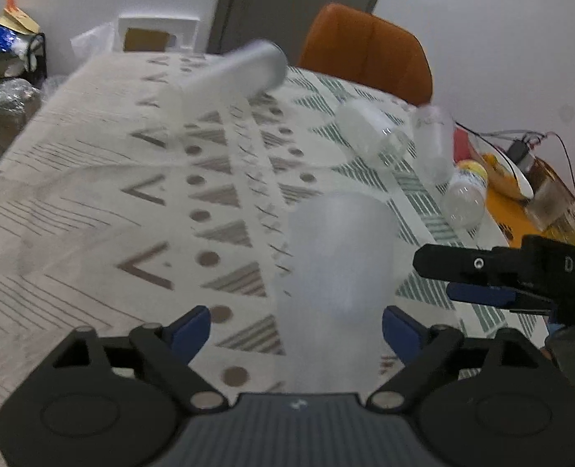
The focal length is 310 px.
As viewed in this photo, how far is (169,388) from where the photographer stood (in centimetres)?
6.3

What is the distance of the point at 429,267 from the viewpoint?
0.149 m

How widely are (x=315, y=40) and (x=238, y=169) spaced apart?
588 mm

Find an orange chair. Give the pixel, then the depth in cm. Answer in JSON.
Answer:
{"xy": [368, 55], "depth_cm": 81.6}

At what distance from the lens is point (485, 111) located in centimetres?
90.7

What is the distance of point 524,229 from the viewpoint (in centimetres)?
48.0

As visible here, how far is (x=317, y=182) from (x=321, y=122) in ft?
0.485

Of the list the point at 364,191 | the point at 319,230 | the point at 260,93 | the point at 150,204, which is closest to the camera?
the point at 150,204

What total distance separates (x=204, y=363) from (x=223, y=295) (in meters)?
0.054

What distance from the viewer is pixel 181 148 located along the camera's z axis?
0.309 meters

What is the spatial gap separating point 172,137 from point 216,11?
1496mm

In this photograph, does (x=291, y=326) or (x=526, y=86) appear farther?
(x=526, y=86)

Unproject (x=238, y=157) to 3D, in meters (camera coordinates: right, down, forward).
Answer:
(-0.053, -0.083, 0.328)

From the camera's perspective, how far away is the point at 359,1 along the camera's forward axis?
4.620 feet

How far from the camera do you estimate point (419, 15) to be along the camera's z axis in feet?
3.713

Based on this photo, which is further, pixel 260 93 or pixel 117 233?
pixel 260 93

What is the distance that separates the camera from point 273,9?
137.9 centimetres

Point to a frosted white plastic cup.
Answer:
[337, 267]

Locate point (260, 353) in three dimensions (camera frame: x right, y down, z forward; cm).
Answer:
(-1.9, 8.3, 20.1)
